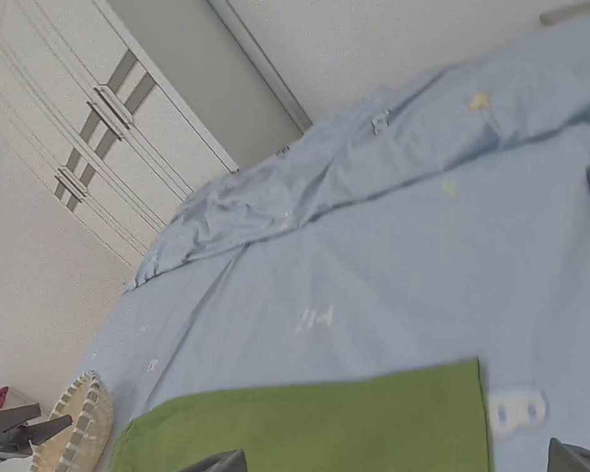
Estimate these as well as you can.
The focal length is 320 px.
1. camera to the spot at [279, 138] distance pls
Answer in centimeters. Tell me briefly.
From where the picture was taken, the spot at [279, 138] is about 156.7 centimeters away.
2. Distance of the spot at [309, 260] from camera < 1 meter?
Yes
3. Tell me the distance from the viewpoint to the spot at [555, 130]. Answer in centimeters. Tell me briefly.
The range from the camera to the spot at [555, 130] is 31.9 centimeters.
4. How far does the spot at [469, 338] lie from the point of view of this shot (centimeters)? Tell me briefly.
The estimated depth of the spot at [469, 338] from the camera is 21.0 centimeters.
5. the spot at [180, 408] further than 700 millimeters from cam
No
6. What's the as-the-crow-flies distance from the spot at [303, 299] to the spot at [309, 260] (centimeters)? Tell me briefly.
The 3D distance between the spot at [303, 299] and the spot at [309, 260] comes to 7.9 centimeters.
